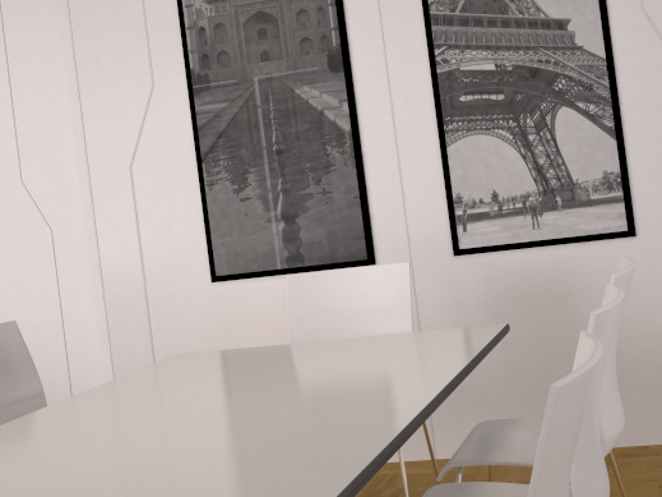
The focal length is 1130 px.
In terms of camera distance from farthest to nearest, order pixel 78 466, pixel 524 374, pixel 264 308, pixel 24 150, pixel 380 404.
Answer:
pixel 24 150 > pixel 264 308 > pixel 524 374 > pixel 380 404 > pixel 78 466

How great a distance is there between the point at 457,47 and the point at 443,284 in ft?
3.38

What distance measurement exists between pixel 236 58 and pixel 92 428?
103 inches

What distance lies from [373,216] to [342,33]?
82 cm

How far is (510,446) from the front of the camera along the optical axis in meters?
3.10

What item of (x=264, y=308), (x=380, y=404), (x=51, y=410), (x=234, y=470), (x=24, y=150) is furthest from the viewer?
(x=24, y=150)

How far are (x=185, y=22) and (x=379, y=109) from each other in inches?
39.4

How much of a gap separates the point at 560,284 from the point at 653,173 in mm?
613

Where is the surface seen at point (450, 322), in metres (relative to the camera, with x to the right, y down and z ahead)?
(0.53, 0.32, 4.95)

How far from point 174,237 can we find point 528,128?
1721 millimetres

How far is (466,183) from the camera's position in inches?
191

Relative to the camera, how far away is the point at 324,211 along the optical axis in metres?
5.06

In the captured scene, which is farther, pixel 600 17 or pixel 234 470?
pixel 600 17

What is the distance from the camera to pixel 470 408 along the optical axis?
4958 mm

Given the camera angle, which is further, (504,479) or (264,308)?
(264,308)

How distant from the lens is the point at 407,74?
4910mm

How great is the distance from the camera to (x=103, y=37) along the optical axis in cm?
533

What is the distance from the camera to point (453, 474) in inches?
186

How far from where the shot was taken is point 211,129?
519 centimetres

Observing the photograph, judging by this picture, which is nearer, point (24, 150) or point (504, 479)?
point (504, 479)

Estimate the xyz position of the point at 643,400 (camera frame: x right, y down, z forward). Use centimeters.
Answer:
(131, 64, 473)

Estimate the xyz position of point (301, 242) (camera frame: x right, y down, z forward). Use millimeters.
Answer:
(-129, -30, 5107)

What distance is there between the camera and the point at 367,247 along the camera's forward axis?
5.02 metres
